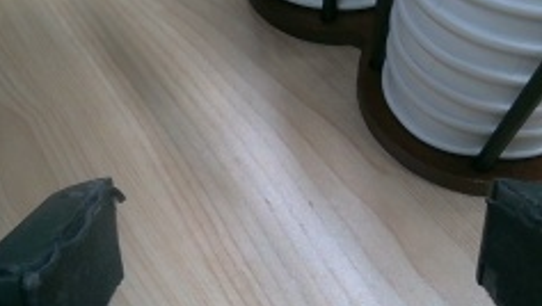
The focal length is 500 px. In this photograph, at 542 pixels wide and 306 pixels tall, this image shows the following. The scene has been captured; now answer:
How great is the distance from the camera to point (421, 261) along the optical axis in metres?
0.188

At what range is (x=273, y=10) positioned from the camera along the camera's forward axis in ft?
0.834

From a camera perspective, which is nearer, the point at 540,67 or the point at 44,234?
the point at 44,234

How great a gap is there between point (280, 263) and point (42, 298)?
0.439 ft

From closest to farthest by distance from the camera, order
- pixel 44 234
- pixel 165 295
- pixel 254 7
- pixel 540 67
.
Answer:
pixel 44 234
pixel 540 67
pixel 165 295
pixel 254 7

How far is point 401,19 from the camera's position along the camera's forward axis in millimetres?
183

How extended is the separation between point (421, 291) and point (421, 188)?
4.4 cm

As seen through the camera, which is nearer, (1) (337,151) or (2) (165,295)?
(2) (165,295)

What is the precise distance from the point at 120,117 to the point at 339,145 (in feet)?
0.342

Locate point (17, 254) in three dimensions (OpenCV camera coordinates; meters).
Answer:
(-0.035, 0.014, 0.067)

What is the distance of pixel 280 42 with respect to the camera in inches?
10.06

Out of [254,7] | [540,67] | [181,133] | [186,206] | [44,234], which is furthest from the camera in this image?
[254,7]

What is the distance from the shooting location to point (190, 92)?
9.53 inches

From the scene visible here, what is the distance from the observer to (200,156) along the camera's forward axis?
221 mm

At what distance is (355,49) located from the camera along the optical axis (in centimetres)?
24.8

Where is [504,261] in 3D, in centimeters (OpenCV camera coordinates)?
(4.1, 1.9, 8.7)

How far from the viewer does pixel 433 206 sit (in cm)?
20.0

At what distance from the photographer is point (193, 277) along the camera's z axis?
0.626ft

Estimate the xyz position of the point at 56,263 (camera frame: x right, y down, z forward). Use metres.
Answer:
(-0.030, 0.016, 0.068)

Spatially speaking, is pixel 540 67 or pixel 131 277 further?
pixel 131 277

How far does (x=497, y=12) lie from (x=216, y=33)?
0.153m

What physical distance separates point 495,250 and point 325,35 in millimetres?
174

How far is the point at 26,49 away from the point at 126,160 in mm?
100
